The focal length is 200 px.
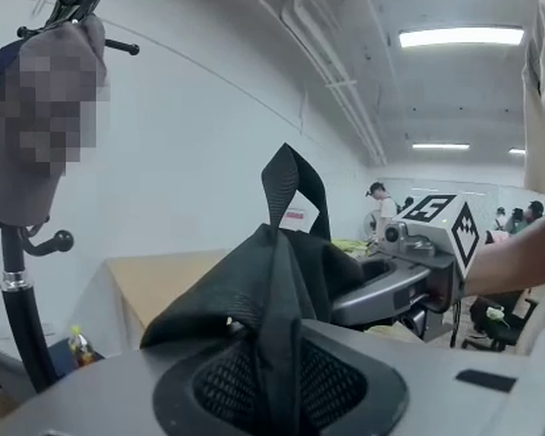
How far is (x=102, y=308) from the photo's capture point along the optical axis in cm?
90.6

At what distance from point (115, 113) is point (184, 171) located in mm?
581

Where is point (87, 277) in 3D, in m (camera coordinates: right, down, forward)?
(-1.037, 0.336, 0.847)

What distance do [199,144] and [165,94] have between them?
424 mm

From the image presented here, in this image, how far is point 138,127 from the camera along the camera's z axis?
1.005 metres

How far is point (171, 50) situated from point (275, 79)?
1215 millimetres

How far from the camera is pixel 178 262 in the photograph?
3.638 ft

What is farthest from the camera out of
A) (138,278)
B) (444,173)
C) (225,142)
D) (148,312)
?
(444,173)

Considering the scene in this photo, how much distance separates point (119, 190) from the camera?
0.972m

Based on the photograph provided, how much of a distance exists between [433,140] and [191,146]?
5.741 meters

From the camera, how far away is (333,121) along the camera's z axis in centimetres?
319.5

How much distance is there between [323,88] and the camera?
2.778 meters

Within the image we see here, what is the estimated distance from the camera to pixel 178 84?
1.147 metres

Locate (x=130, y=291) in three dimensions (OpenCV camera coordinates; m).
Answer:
(-0.549, 0.289, 0.649)

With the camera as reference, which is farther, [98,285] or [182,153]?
[182,153]

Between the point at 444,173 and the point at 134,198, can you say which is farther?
the point at 444,173

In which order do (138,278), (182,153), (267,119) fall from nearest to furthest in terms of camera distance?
(138,278) < (182,153) < (267,119)

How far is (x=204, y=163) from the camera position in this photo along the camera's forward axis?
4.677 feet

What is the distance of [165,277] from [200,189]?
756 mm

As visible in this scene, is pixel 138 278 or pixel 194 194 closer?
pixel 138 278

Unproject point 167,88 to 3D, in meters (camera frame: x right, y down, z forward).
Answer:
(-0.696, -0.866, 1.095)

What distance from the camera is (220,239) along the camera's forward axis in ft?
5.334

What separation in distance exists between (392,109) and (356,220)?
2689 millimetres
